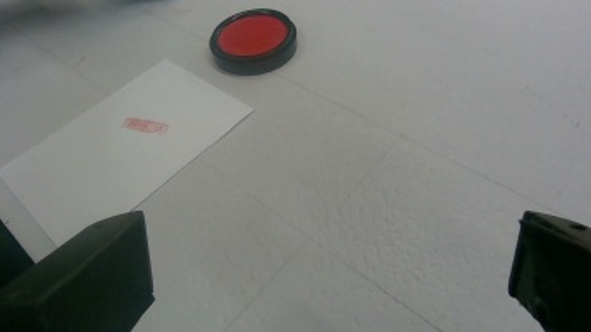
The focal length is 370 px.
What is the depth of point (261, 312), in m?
0.179
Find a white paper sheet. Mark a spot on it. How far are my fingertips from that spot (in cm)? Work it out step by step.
Where the fingertips would meet: at (324, 223), depth ≈ 11.2 cm
White paper sheet: at (90, 172), depth ≈ 23.9 cm
Forward = object depth − fingertip depth = 23.9 − 11.2 = 12.7 cm
Right of the fingertips ≈ -14.3 cm
Down from the fingertips ≈ -2.5 cm
Distance = √(forward² + right² + down²) = √(12.7² + (-14.3)² + (-2.5)²) = 19.3 cm
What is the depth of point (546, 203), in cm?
19.6
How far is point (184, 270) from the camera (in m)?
0.195
